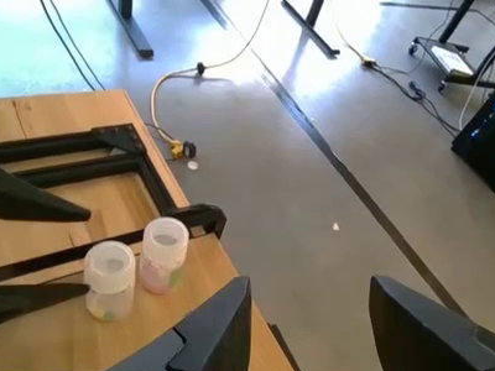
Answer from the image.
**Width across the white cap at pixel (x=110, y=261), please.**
0.033 m

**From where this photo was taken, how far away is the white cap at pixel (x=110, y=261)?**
0.289 m

